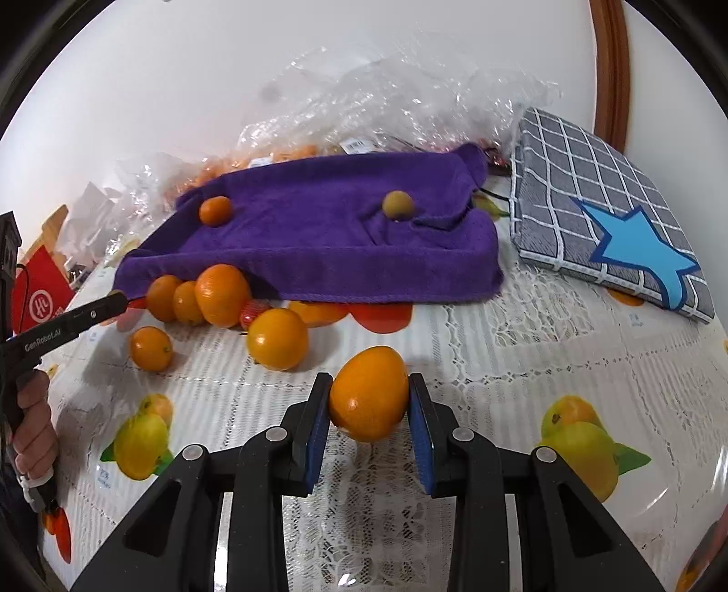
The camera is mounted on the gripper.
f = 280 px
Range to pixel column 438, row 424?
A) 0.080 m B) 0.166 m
A)
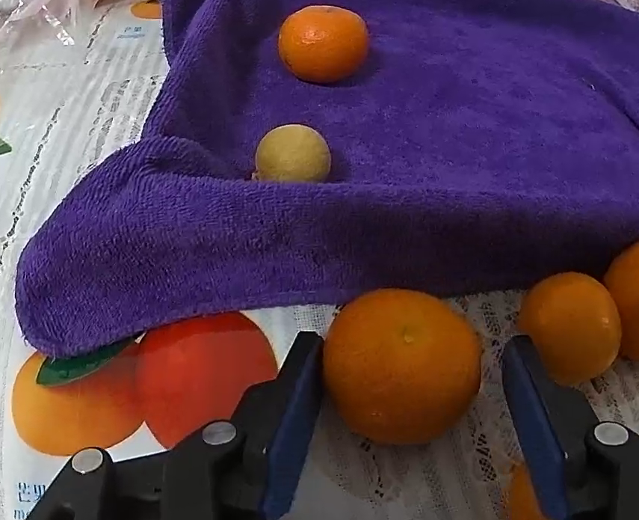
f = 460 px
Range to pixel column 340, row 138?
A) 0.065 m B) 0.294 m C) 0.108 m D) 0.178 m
D)
